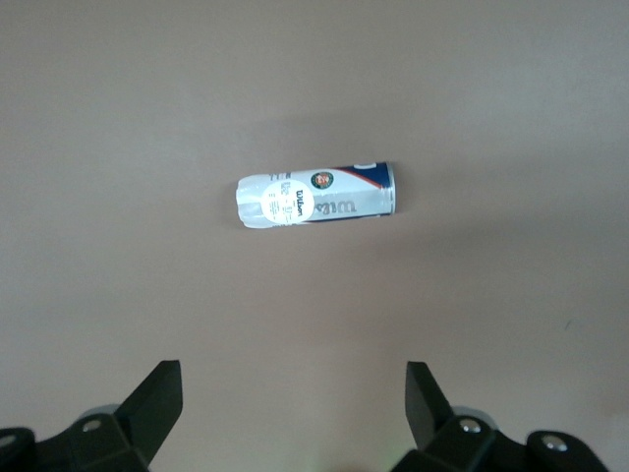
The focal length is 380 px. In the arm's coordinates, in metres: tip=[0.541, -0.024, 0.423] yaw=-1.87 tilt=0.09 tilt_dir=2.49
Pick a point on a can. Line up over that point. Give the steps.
Can: at (359, 191)
Spot straight below the gripper: (319, 233)
Error right in the image ~ 0.055 m
Error up in the image ~ 0.066 m
Image right, in the arm's axes = (cos(yaw), sin(yaw)) = (cos(-1.87), sin(-1.87)) = (-0.295, -0.956)
Image up, in the arm's axes = (-sin(yaw), cos(yaw)) = (0.956, -0.295)
Move = error right * image right + error up * image up = 0.055 * (-0.295, -0.956) + 0.066 * (0.956, -0.295) = (0.047, -0.072) m
Goal = tip + move = (0.541, -0.024) + (0.047, -0.072) = (0.588, -0.096) m
Distance to move = sqrt(0.047**2 + (-0.072)**2) = 0.086 m
Lined up already (within 0.02 m)? 0.086 >= 0.02, so no
